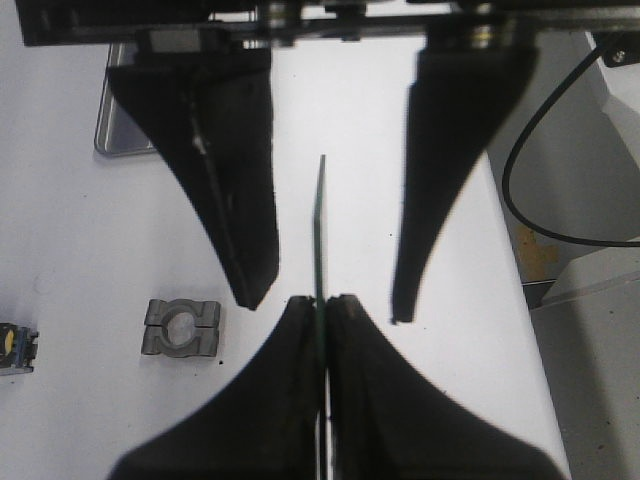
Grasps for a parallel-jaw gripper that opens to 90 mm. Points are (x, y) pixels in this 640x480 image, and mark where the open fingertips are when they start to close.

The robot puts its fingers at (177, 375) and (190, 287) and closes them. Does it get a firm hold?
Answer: Yes

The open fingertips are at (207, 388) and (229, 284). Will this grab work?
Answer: No

